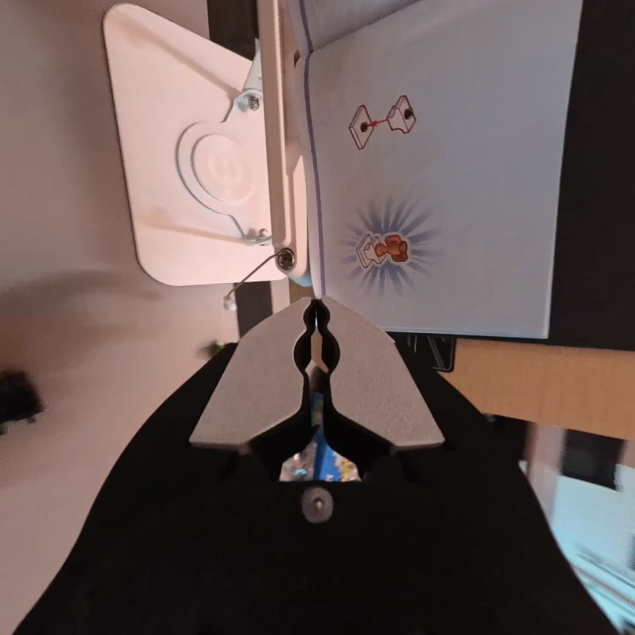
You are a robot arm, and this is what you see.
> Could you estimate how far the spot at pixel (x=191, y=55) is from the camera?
245 millimetres
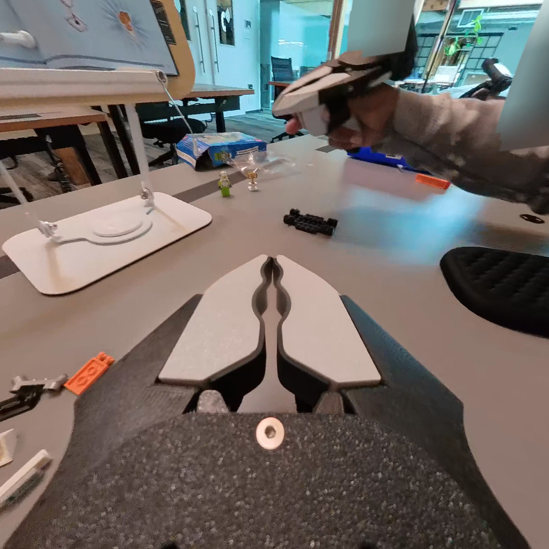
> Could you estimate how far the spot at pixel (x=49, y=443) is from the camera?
147 millimetres
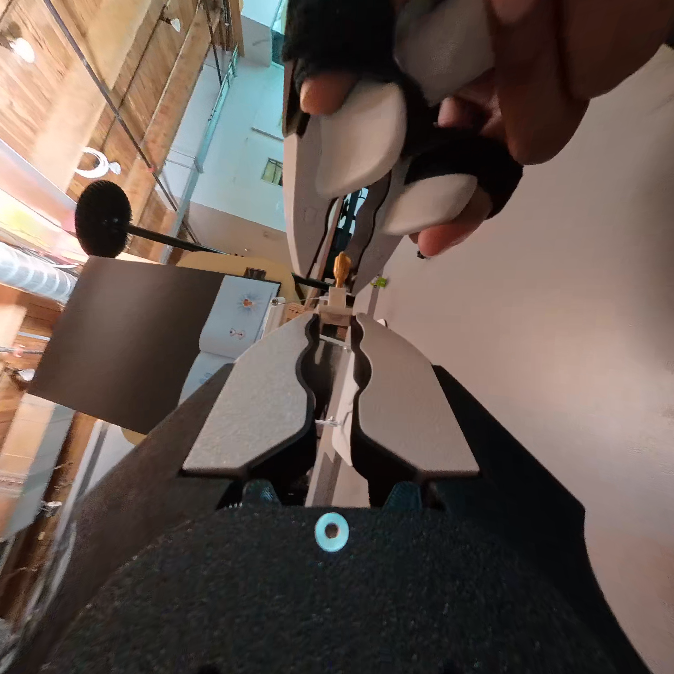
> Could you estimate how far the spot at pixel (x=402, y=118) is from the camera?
89 millimetres
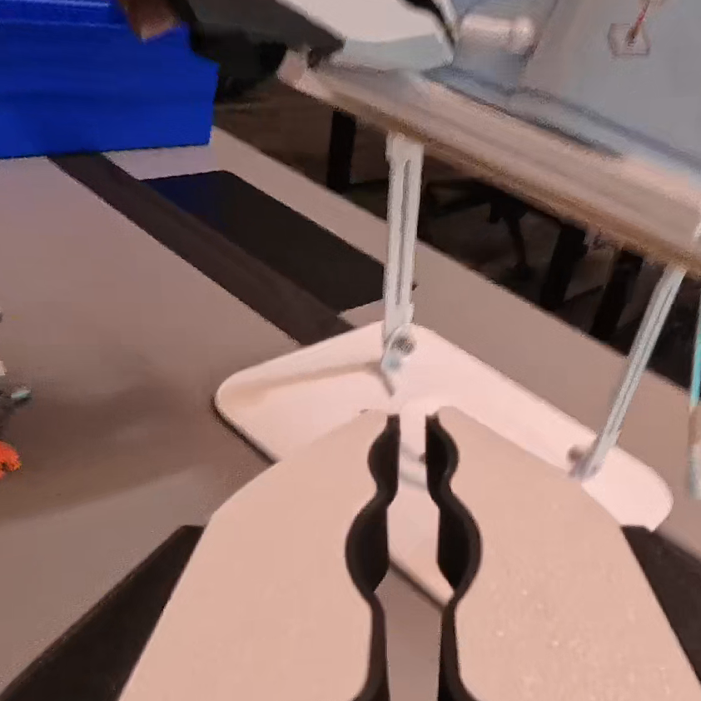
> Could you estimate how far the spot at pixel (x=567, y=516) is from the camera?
92 millimetres
